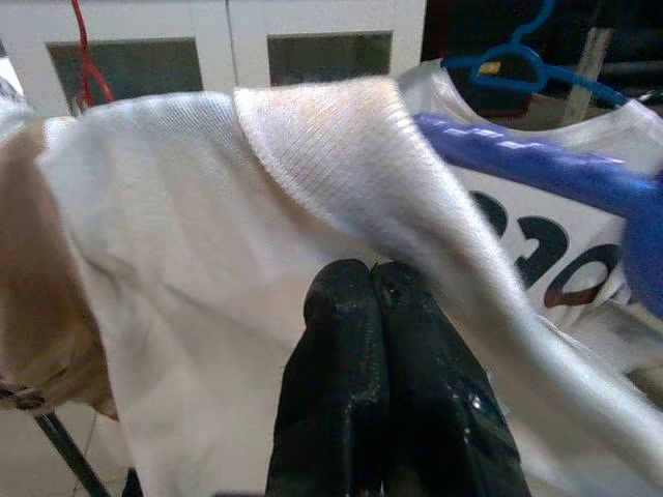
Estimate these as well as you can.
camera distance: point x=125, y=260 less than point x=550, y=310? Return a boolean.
true

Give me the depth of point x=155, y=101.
Roughly 0.096 m.

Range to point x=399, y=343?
The camera is 0.068 m from point x=399, y=343.

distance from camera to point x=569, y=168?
Roughly 0.088 m from the viewpoint.

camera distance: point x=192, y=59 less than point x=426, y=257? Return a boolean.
false

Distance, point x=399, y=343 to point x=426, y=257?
Just about 0.026 m.

